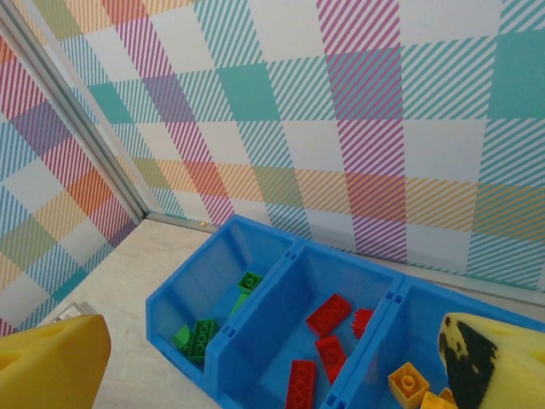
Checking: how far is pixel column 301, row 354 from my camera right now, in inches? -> It's 18.9 inches away.
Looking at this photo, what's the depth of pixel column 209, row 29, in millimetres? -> Looks like 456 millimetres.
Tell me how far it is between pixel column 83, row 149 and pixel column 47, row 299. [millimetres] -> My estimate is 356 millimetres.
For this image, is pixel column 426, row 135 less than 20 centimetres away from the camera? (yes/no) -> No
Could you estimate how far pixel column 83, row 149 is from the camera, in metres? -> Looks like 0.787 metres.
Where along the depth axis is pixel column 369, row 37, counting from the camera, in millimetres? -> I'd estimate 367 millimetres.
